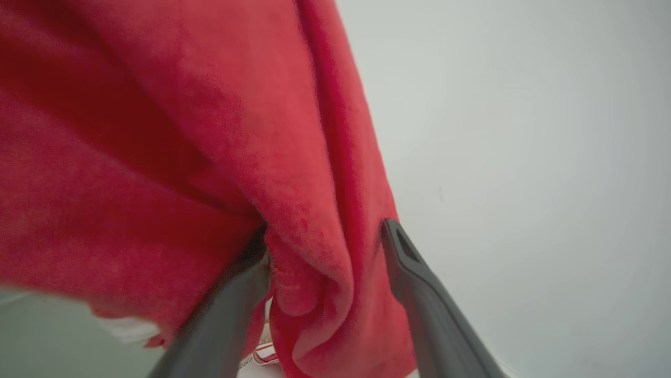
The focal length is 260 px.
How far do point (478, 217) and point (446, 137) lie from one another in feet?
0.550

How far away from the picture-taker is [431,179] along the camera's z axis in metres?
0.542

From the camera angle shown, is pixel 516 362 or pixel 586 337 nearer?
pixel 586 337

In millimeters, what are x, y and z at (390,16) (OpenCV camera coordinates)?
(112, -377, 498)

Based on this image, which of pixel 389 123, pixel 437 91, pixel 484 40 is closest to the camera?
pixel 484 40

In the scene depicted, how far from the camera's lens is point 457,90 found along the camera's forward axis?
1.493 feet

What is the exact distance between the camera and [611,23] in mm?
297

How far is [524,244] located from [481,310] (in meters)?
0.184

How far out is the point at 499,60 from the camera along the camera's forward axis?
397mm

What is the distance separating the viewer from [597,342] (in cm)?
40.5

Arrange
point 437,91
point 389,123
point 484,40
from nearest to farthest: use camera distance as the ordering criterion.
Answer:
point 484,40 < point 437,91 < point 389,123

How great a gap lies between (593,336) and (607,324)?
3.5 cm

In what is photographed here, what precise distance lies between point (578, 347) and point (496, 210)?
0.283 meters

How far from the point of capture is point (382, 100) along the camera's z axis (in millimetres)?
566

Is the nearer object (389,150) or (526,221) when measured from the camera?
(526,221)

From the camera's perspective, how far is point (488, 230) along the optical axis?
19.13 inches

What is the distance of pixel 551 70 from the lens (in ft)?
1.168

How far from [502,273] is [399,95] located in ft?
1.351

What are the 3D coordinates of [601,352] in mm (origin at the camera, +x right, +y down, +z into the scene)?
(457, 248, 405)

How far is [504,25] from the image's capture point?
1.244 ft

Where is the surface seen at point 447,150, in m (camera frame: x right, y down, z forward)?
(0.221, -0.112, 0.498)

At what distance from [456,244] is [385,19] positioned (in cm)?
48.4

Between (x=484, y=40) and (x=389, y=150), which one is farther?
(x=389, y=150)
